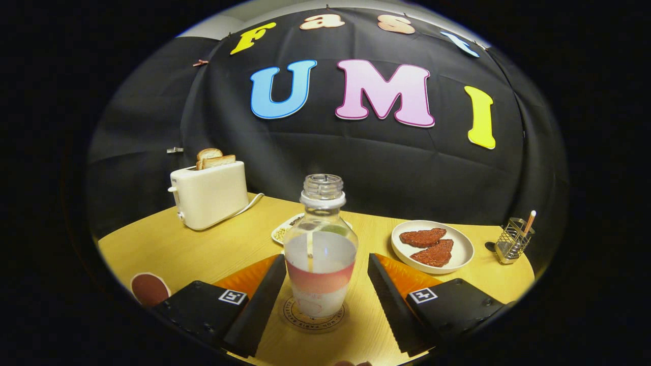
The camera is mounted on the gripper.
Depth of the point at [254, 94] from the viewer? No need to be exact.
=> Estimated at 54 cm.
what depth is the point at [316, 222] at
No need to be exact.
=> It's about 12 cm away.
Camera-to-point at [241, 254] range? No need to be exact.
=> Depth: 26 cm.
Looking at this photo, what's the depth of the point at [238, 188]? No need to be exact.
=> It's roughly 41 cm from the lens.
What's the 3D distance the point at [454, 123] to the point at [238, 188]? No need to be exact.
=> 72 cm or so.
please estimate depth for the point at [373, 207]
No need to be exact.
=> 56 cm or so.
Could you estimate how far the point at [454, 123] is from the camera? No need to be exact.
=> Approximately 41 cm.
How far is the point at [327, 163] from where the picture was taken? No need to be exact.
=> That's 55 cm.
